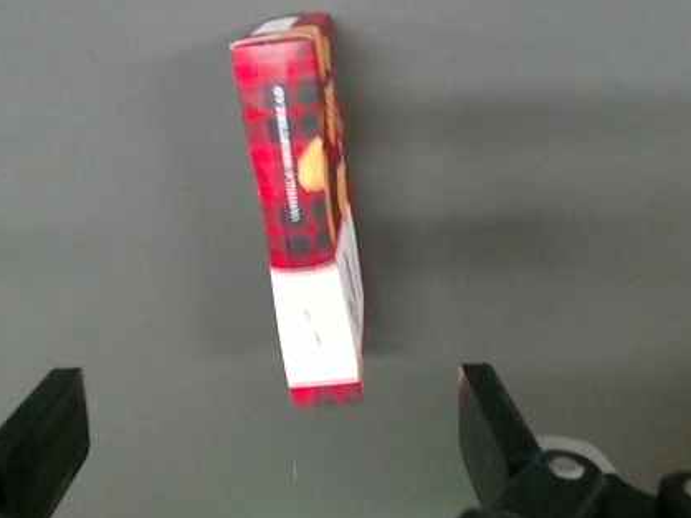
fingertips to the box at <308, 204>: 16.1 centimeters
